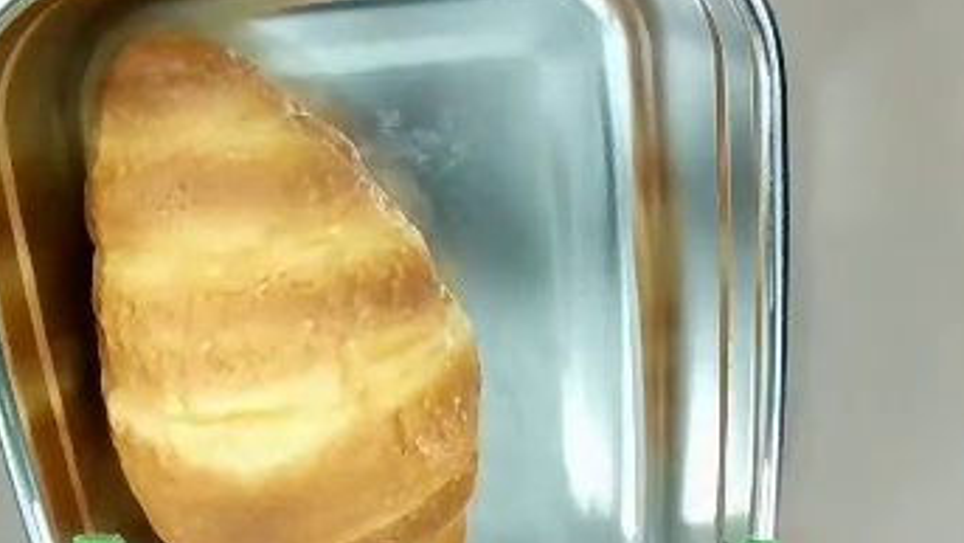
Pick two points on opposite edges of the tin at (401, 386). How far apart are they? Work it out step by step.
Real size ≈ 12.9 cm
Edges: (2, 449), (785, 326)
Apparent size = √((785 − 2)² + (449 − 326)²) = 793 px
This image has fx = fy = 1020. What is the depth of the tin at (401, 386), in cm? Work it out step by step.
Distance from the camera = focal length × real size ÷ apparent size = 1020 × 12.9 ÷ 793 = 16.6 cm
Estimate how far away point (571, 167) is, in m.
0.20
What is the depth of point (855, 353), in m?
0.22
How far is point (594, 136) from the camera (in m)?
0.20
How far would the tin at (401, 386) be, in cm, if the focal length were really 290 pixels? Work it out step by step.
Distance from the camera = focal length × real size ÷ apparent size = 290 × 12.9 ÷ 793 = 4.7 cm
